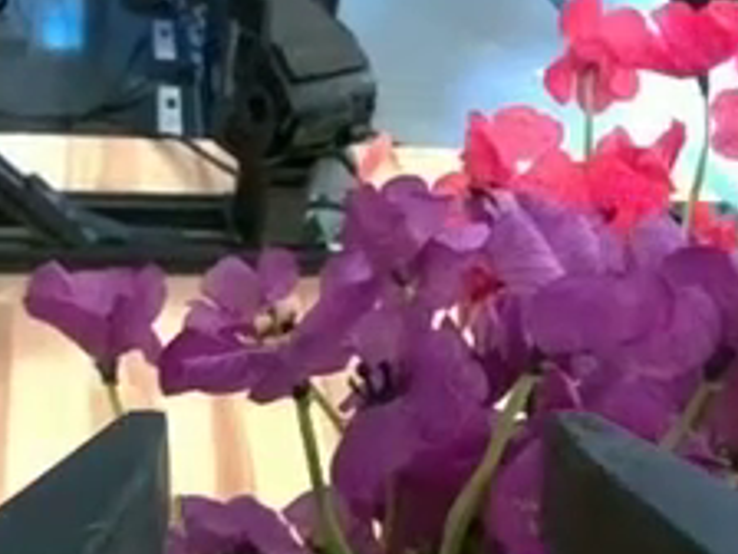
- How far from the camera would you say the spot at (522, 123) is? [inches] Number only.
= 10.3
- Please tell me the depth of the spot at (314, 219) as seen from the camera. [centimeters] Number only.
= 73.0
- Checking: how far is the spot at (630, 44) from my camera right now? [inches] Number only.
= 10.9
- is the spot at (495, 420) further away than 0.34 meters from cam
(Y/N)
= N
